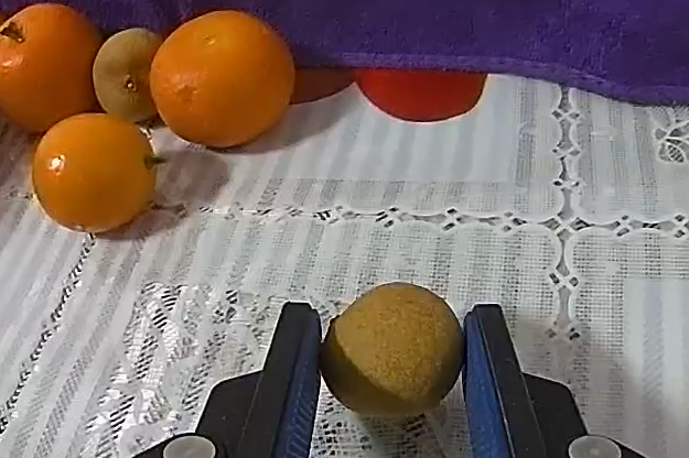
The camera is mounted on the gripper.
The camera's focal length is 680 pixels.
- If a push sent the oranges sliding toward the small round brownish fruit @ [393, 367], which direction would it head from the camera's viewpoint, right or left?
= right
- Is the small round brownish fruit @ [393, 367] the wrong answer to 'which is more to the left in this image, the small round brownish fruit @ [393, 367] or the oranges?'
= yes
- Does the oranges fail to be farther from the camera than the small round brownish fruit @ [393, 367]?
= no
